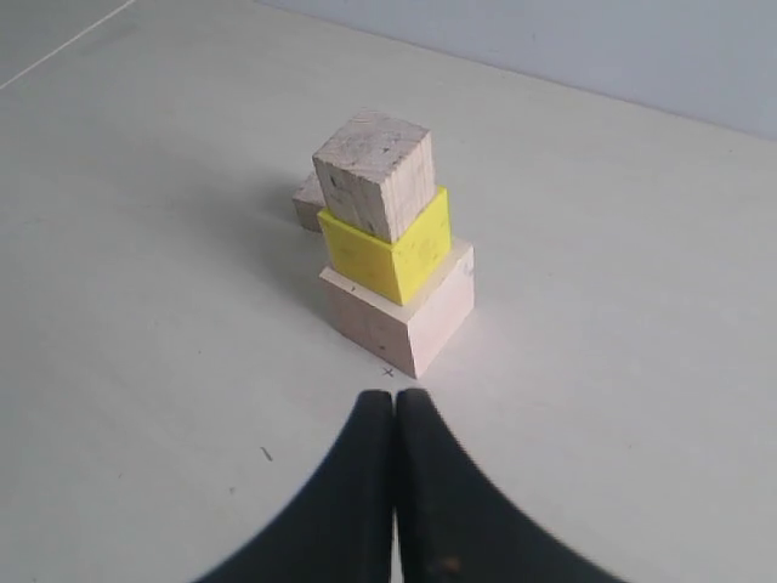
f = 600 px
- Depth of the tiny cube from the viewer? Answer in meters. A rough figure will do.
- 0.53 m.
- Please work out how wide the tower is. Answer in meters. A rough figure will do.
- 0.10 m.
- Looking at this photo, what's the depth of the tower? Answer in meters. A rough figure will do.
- 0.36 m.
